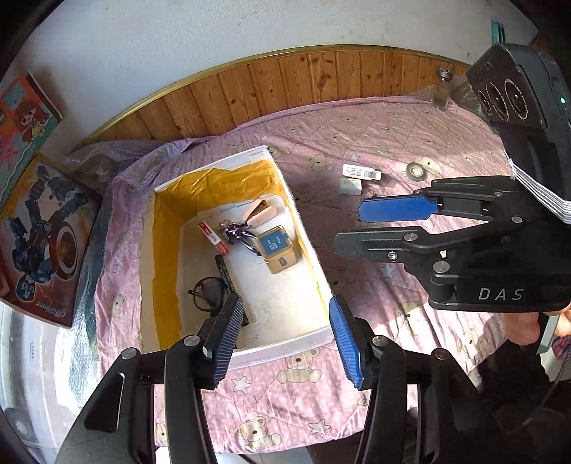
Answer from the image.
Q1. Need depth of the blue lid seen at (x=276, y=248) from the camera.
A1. 12.5 inches.

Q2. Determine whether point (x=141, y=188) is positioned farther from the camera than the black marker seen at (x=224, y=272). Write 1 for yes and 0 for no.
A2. 1

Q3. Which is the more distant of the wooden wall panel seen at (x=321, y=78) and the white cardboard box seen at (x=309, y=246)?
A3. The wooden wall panel.

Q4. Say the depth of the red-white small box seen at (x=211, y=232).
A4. 14.6 inches.

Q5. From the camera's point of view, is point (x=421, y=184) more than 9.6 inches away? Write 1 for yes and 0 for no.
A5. 1

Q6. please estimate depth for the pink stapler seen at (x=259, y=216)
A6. 15.5 inches.

